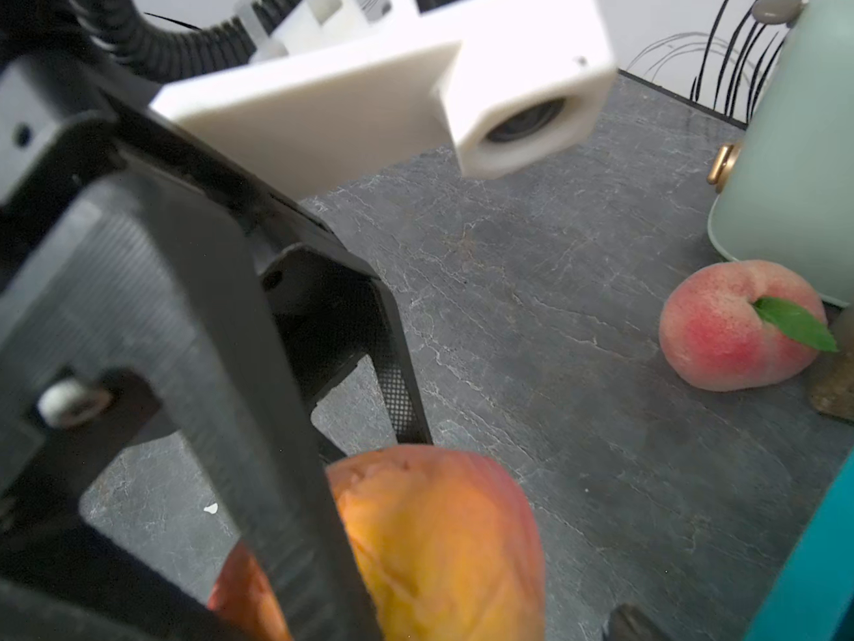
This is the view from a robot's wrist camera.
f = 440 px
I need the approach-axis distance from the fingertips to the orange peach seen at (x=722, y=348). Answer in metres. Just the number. 0.154
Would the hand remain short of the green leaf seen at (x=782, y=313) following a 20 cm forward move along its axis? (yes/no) no
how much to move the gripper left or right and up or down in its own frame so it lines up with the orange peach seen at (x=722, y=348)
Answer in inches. right by 6.9, then down by 1.1
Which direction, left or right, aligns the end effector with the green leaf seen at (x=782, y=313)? right
